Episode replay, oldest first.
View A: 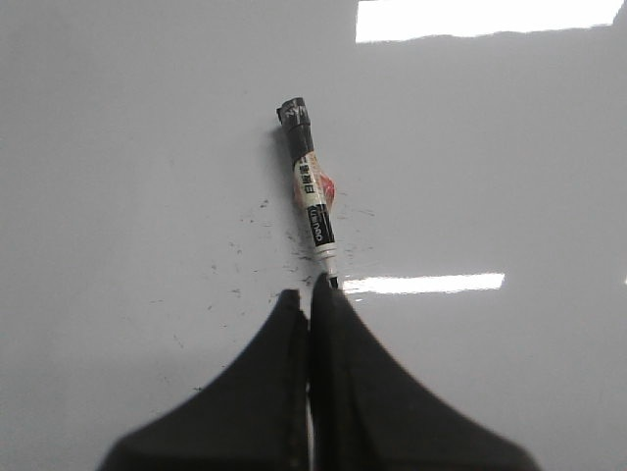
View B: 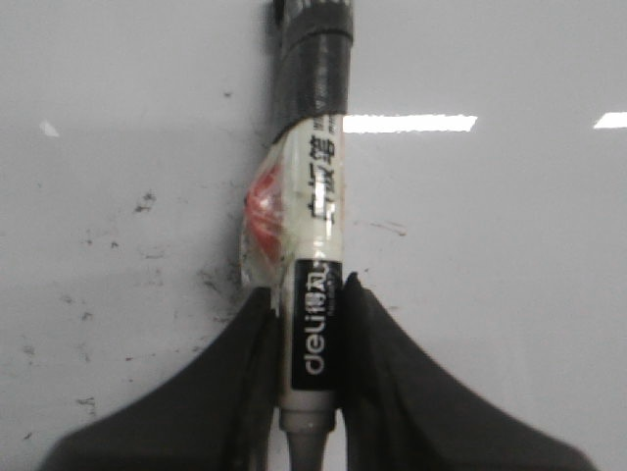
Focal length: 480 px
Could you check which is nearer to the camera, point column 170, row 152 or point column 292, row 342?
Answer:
Point column 292, row 342 is nearer.
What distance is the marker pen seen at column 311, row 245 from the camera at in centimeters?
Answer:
I'd say 12.1 centimeters.
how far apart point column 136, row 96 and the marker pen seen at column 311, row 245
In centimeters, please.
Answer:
Estimated: 7.0 centimeters.
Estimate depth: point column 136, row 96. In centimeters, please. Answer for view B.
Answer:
14.2 centimeters from the camera.
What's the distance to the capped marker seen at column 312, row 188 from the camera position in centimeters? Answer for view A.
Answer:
That's 33.1 centimeters.
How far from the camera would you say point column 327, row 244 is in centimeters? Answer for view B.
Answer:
About 12.2 centimeters from the camera.
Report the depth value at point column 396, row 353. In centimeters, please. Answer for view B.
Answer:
I'd say 8.9 centimeters.
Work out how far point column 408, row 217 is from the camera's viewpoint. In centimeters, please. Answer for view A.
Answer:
Looks like 35.4 centimeters.
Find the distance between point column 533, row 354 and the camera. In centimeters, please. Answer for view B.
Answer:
Point column 533, row 354 sits about 16.5 centimeters away.
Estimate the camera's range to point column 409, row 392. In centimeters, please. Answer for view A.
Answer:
Depth: 7.5 centimeters.
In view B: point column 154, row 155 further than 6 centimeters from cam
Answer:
Yes.
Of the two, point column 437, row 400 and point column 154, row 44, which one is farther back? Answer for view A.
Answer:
That's point column 154, row 44.
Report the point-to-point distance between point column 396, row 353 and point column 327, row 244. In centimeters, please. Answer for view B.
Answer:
roughly 4.0 centimeters
